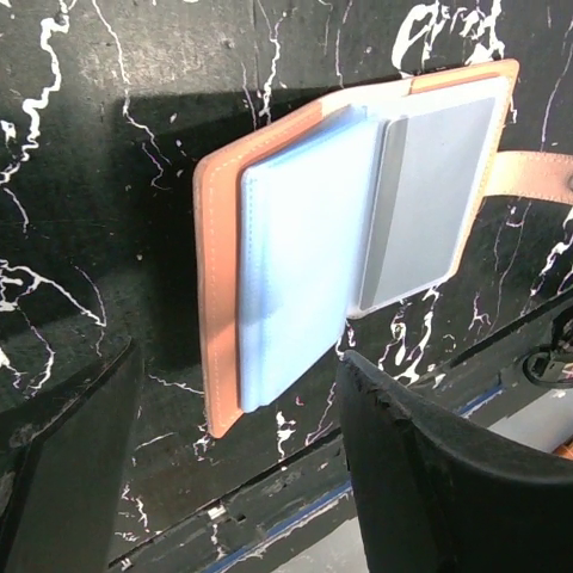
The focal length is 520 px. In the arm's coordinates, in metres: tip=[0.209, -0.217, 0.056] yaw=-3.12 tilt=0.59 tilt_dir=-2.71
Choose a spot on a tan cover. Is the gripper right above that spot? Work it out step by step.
Tan cover: at (220, 167)
Going straight down, the gripper lands at: (214, 328)
Error right in the picture ≈ 0.003 m
Error up in the picture ≈ 0.052 m
Picture right, in the arm's axes = (cos(yaw), sin(yaw)) = (cos(-3.12), sin(-3.12)) = (-1.000, -0.022)
Picture up, in the arm's axes = (-sin(yaw), cos(yaw)) = (0.022, -1.000)
Move = error right × picture right + error up × picture up = 0.003 × (-1.000, -0.022) + 0.052 × (0.022, -1.000) = (-0.002, -0.052) m
Goal = tip + move = (0.209, -0.217) + (-0.002, -0.052) = (0.207, -0.269) m
Length of the move = √((-0.002)² + (-0.052)²) = 0.052 m
Lined up (within 0.02 m)? 0.052 ≥ 0.02, so no
